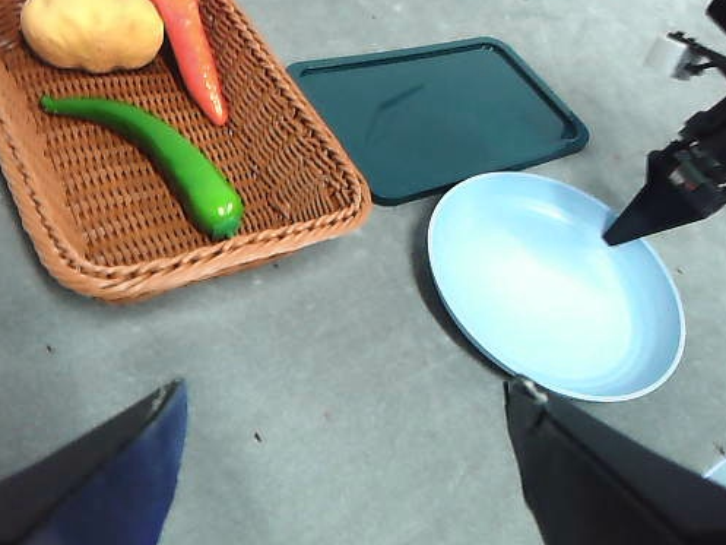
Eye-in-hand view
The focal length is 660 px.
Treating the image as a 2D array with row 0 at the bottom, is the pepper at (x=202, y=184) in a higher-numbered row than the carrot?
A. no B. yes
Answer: A.
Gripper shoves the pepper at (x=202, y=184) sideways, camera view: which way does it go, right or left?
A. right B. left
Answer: B.
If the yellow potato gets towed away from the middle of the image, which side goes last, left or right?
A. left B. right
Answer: B.
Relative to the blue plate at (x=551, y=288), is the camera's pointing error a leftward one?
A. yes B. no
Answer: A.
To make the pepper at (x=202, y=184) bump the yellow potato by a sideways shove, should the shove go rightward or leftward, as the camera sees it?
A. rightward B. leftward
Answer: B.
